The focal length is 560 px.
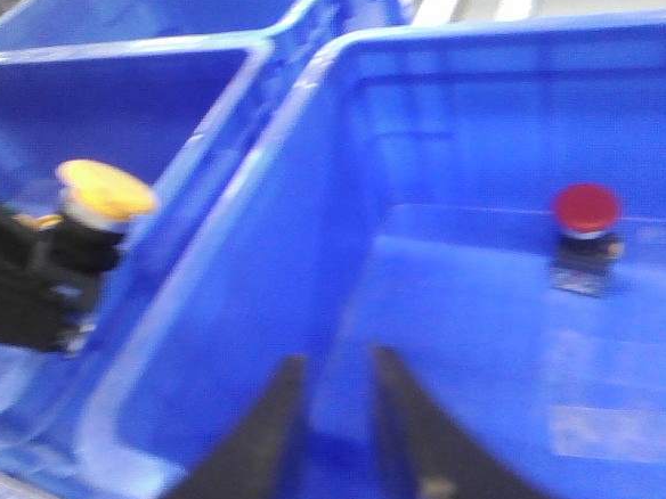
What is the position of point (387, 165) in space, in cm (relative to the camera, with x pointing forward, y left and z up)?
(43.9, -4.3, 6.6)

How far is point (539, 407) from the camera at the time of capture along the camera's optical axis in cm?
33.4

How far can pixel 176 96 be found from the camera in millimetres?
474

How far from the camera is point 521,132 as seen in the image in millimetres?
375

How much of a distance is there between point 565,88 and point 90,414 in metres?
0.31

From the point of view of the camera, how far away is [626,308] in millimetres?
356

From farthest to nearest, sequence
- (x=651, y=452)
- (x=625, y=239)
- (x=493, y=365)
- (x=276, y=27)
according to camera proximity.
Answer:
(x=276, y=27) > (x=625, y=239) > (x=493, y=365) > (x=651, y=452)

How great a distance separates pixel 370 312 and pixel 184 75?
24.1cm

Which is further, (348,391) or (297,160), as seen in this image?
(348,391)

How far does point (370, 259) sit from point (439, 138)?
10.6 cm

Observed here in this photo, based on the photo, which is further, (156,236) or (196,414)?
(156,236)

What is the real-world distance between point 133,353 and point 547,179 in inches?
11.83

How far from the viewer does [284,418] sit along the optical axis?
0.09m

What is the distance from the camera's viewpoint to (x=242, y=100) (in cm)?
36.7

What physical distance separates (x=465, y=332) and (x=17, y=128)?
20.42 inches

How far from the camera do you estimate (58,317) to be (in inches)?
8.97

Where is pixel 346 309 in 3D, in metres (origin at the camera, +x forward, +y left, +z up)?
(0.406, -0.010, -0.044)

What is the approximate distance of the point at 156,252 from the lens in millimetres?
302

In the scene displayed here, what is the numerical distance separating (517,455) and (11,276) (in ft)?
0.90

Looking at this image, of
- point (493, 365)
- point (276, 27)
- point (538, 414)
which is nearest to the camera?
point (538, 414)

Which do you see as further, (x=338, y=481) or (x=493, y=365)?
(x=493, y=365)

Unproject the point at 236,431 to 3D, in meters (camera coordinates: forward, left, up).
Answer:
(0.083, 0.014, -0.027)

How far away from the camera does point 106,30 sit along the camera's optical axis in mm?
757
